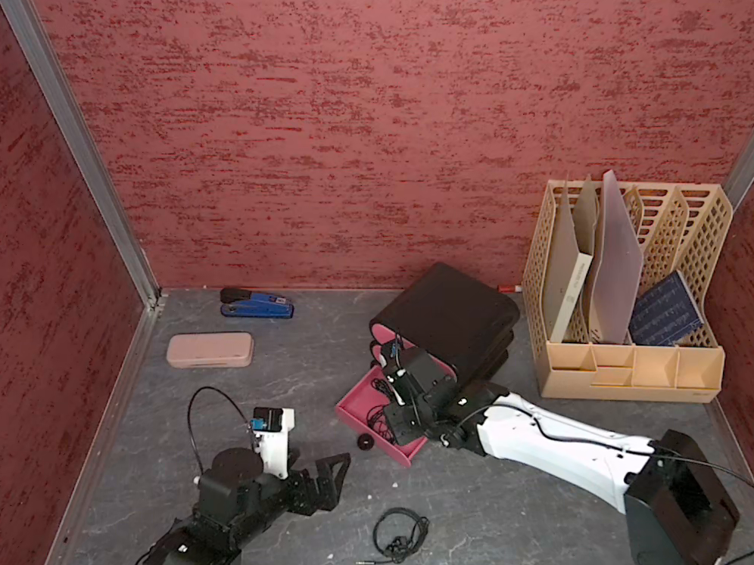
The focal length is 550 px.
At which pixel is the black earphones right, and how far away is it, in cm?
(396, 551), 86.6 cm
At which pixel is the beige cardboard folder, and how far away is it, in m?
(570, 265), 0.887 m
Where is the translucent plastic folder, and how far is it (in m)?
(618, 278), 1.033 m
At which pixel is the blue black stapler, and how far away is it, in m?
(236, 302), 1.175 m
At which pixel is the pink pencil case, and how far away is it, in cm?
(185, 350), 110.8 cm
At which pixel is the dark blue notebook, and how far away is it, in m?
(667, 311), 1.034 m
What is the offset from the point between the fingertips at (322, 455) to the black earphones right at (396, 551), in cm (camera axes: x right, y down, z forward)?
11.0, 16.3, 5.6
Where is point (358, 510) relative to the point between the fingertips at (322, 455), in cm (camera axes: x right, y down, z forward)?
4.8, 11.2, 10.4
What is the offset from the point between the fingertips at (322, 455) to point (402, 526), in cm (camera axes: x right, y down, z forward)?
12.1, 13.6, 9.1
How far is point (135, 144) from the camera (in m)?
0.990
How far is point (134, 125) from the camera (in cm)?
96.5
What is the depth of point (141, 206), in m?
1.101
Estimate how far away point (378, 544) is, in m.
0.879
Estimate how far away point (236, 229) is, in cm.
114.2
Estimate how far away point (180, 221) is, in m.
1.124
